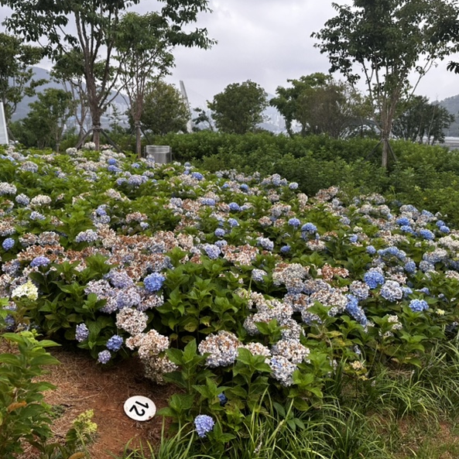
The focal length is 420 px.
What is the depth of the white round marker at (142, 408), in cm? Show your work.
Opposite edges: (123, 408), (156, 409)
True size across the view ≈ 16.4 cm
Apparent size = √((156 - 123)² + (409 - 408)²) = 33 px
Depth = focal length × true size / apparent size = 420 × 16.4 / 33 = 208.7 cm
